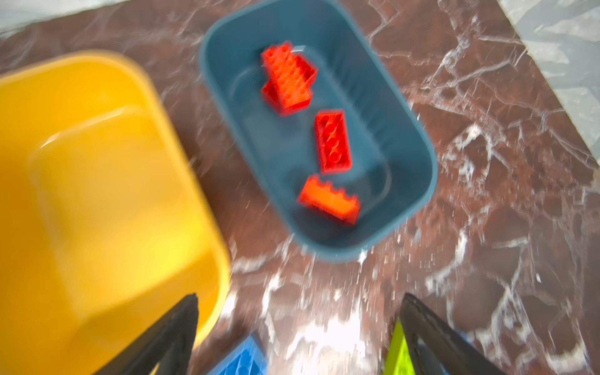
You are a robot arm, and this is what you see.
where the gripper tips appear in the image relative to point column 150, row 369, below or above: Above.
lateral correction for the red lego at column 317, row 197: Right.
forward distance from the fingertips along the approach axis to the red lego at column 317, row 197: 13 cm.
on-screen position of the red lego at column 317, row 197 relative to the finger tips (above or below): Above.
